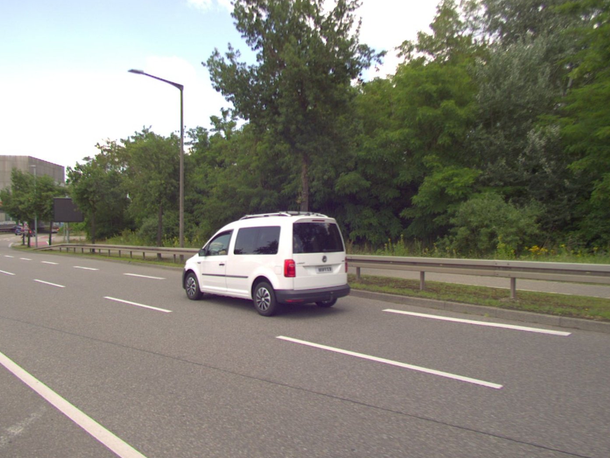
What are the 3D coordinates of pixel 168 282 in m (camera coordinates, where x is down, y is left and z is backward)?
(1.76, 4.69, -14.58)

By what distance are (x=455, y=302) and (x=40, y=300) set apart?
31.2 ft

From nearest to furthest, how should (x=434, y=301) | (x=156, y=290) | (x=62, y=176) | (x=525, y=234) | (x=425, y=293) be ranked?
(x=434, y=301), (x=425, y=293), (x=156, y=290), (x=525, y=234), (x=62, y=176)

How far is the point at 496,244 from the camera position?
1614cm

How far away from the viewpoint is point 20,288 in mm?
12697

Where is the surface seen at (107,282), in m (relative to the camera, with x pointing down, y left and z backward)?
(1.79, 6.81, -14.49)

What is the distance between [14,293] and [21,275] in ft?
22.9

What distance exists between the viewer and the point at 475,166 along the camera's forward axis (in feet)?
66.6

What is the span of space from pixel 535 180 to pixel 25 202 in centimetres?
4075

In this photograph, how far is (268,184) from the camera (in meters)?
24.5

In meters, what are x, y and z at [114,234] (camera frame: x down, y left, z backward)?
(0.66, 25.93, -57.46)

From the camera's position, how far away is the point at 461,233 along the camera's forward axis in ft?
55.4

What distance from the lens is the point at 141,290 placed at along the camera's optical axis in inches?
473

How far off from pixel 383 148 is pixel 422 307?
44.3 ft

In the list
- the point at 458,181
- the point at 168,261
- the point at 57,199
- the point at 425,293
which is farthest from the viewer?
the point at 57,199

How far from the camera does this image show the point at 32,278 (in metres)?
16.2

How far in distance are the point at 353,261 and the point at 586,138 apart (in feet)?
45.6

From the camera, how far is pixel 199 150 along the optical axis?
38.6m

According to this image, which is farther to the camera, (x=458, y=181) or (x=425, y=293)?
(x=458, y=181)

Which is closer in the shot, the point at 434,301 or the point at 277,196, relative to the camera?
the point at 434,301

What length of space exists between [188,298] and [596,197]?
13894 millimetres

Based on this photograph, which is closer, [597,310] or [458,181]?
[597,310]

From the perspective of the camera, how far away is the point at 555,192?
59.3 ft
